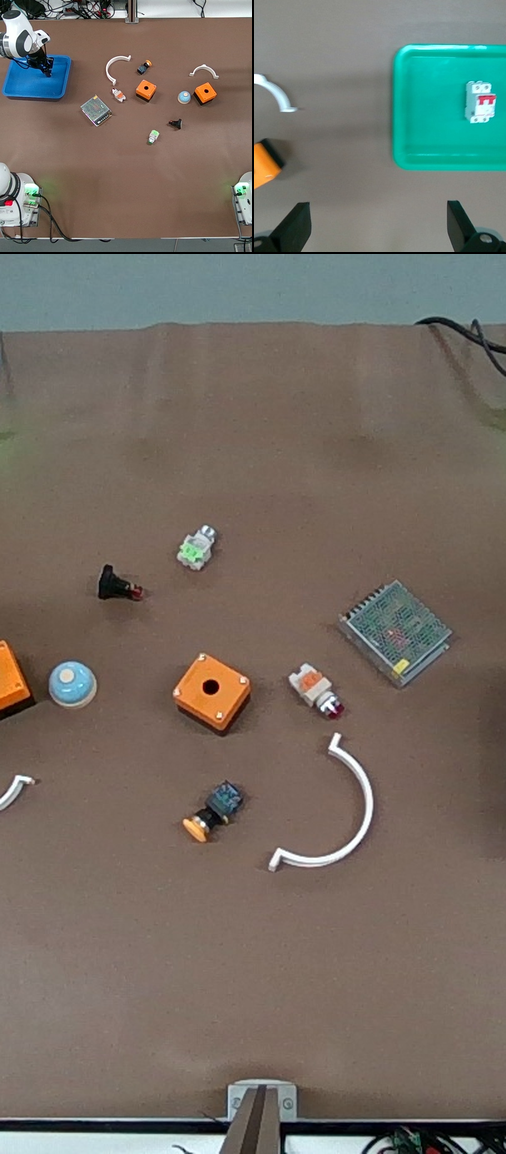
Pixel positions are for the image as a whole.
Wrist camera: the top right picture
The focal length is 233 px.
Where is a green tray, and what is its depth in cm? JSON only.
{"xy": [410, 126], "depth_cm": 51.2}
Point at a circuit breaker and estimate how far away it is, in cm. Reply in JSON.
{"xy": [481, 102], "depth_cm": 42.5}
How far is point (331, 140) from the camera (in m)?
0.52
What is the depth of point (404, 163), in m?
0.51
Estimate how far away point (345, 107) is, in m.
0.50
